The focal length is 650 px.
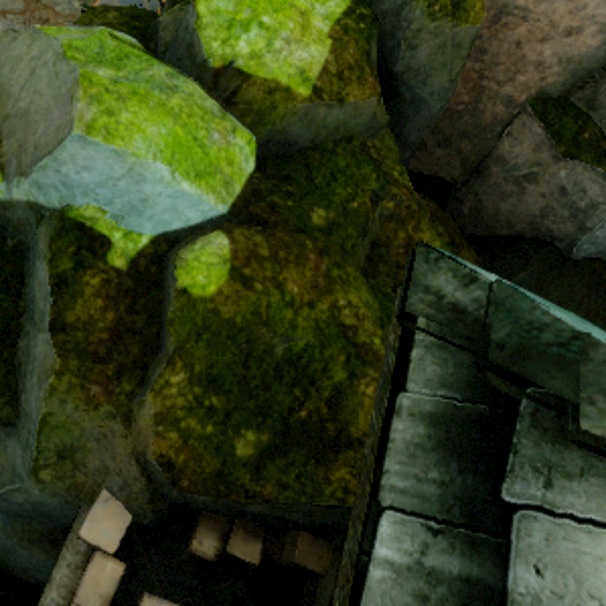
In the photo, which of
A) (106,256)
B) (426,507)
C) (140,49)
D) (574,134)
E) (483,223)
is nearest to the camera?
(426,507)

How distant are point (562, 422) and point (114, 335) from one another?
15.1 feet

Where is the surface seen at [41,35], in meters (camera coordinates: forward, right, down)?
(7.21, -3.15, -3.25)

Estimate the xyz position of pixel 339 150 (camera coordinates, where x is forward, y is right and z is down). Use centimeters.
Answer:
(832, 39, -193)

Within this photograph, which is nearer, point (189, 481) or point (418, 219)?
point (189, 481)

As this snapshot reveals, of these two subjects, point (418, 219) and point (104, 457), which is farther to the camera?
point (418, 219)

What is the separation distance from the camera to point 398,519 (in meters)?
2.15

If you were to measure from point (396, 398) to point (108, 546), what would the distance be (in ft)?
14.5

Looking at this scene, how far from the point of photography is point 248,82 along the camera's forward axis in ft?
24.4

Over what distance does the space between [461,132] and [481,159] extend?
53cm

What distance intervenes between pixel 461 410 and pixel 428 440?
0.50ft

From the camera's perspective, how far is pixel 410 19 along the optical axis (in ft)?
28.8

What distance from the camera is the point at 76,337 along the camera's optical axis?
5.83 m

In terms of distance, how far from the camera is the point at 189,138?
6.48m

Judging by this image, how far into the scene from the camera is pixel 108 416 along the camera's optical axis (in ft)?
19.2

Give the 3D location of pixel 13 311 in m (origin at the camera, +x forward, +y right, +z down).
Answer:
(6.30, -3.02, 0.09)

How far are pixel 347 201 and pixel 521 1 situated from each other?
14.1ft

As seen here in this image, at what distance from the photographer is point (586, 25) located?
31.1ft

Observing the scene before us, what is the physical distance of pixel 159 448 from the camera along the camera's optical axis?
19.0 ft

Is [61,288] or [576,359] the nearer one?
[576,359]

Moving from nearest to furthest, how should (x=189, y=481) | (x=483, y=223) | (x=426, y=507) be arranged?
1. (x=426, y=507)
2. (x=189, y=481)
3. (x=483, y=223)

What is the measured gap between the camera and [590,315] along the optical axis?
11.3 meters

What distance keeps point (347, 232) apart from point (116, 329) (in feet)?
9.90
